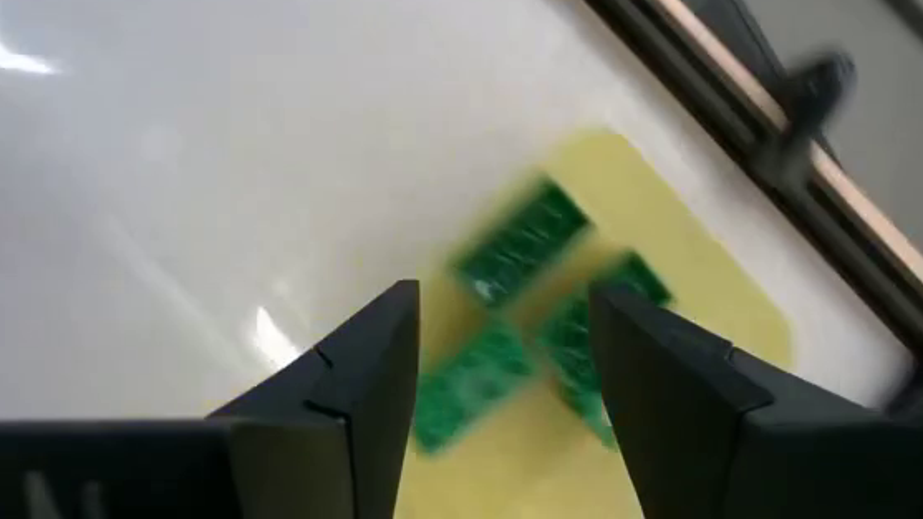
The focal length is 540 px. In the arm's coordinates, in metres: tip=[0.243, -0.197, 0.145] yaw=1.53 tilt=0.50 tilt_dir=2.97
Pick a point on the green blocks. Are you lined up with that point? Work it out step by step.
Green blocks: at (511, 246)
Where the gripper would land: (473, 297)
Gap right in the picture ≈ 0.014 m
Gap up in the picture ≈ 0.021 m
Picture right, in the arm's axes = (cos(yaw), sin(yaw)) = (cos(1.53), sin(1.53)) = (0.041, 0.999)
Picture up, in the arm's axes = (-sin(yaw), cos(yaw)) = (-0.999, 0.041)
Move = gap right * picture right + gap up * picture up = 0.014 * (0.041, 0.999) + 0.021 * (-0.999, 0.041) = (-0.020, 0.015) m
Goal = tip + move = (0.243, -0.197) + (-0.020, 0.015) = (0.223, -0.182) m
Length of the move = sqrt((-0.020)^2 + 0.015^2) = 0.025 m
Lined up (within 0.02 m)? 0.025 >= 0.02, so no
